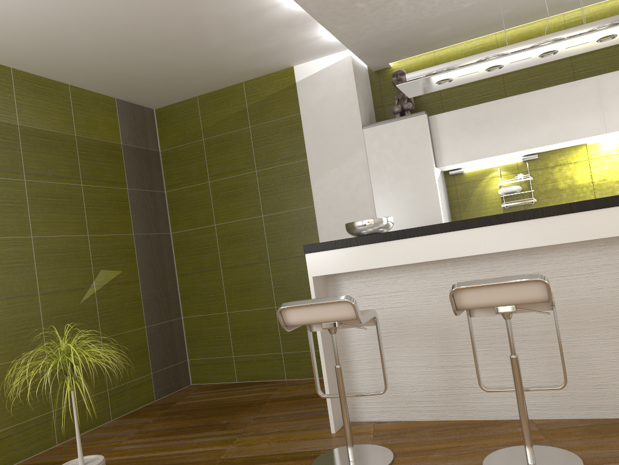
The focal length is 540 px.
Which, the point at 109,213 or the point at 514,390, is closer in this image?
the point at 514,390

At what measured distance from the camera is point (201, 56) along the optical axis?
13.9ft

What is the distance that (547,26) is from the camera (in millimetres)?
4346

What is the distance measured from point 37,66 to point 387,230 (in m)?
2.86

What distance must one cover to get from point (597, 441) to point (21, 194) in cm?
388

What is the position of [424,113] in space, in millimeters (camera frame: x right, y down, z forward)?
(917, -951, 4293)

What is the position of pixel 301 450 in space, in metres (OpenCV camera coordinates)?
(-0.04, 1.21, 2.99)

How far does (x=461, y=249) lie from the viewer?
113 inches

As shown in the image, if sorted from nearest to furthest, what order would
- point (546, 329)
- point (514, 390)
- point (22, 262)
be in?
point (514, 390) → point (546, 329) → point (22, 262)

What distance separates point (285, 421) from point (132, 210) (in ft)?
7.97

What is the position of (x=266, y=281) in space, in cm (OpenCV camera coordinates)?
(-39, 44, 489)

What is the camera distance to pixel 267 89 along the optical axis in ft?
15.9

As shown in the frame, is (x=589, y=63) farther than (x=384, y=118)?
No

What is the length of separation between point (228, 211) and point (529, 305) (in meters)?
3.14

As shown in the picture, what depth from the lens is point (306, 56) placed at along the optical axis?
4557mm

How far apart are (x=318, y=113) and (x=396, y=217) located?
114 cm

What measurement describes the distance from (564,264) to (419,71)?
54.8 inches

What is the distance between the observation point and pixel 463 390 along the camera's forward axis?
309 cm

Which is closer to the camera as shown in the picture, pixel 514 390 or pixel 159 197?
pixel 514 390

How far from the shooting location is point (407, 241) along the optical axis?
3001 millimetres

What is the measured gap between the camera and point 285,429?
3406mm

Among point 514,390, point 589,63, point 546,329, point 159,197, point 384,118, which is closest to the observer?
point 514,390

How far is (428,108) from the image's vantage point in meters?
4.75
